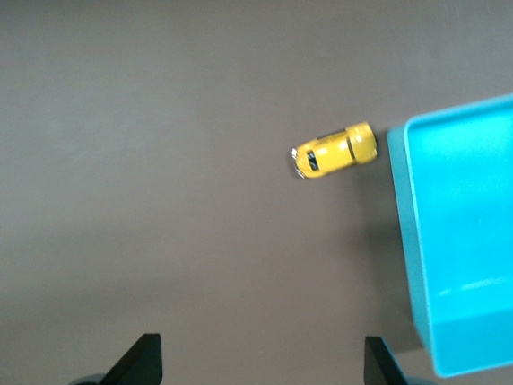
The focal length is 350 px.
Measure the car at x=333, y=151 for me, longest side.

10.4 centimetres

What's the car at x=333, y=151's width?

4.5 centimetres

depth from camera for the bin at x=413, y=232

42.1 centimetres

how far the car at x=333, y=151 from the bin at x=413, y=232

14.0 centimetres

